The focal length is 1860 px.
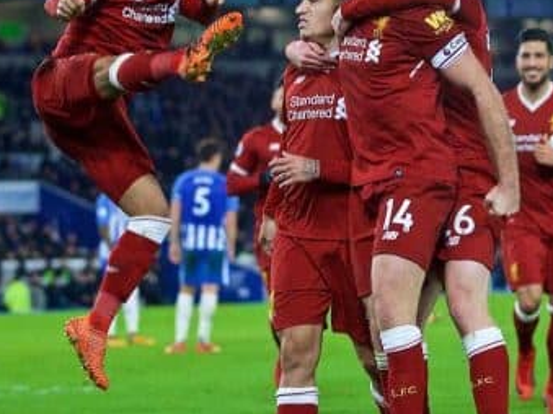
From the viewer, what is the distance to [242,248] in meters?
41.2

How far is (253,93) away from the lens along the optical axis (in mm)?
52084

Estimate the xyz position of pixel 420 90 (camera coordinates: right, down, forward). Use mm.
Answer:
(631, -513, 8172)

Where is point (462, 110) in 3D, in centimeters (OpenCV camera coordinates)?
(84, -44, 840)

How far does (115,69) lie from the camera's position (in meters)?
8.46

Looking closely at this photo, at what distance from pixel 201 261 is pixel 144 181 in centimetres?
1329

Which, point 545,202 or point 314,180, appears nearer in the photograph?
point 314,180

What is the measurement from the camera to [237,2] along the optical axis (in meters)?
51.6

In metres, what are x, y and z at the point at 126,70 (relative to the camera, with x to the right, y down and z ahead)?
(-0.67, -0.61, 8.36)

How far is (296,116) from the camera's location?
29.7ft

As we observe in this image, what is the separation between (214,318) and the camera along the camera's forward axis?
30.8 m

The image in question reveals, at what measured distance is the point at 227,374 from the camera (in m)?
18.7

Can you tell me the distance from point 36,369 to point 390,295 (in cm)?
1258

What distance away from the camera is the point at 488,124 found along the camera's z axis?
7.99 meters

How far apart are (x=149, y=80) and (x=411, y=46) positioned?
1.17 m

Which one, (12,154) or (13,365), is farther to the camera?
(12,154)

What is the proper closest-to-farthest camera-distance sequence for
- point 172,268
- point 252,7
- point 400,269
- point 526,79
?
point 400,269, point 526,79, point 172,268, point 252,7

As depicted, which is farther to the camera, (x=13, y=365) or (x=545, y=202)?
(x=13, y=365)

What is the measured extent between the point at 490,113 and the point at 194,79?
4.23ft

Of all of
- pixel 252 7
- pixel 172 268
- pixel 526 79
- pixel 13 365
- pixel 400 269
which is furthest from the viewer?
pixel 252 7

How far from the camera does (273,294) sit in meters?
8.66

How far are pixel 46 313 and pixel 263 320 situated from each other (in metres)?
5.88

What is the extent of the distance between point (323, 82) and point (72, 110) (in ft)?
3.98
